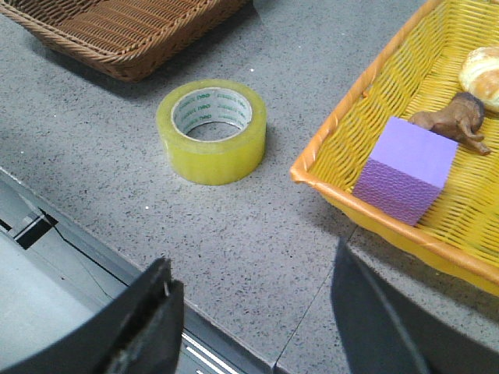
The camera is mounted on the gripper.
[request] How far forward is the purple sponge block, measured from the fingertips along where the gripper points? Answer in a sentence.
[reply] The axial distance from the jaws to the purple sponge block is 188 mm.
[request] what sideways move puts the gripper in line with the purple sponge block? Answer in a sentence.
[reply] Taken left-right from the claw, the purple sponge block is located 119 mm right.
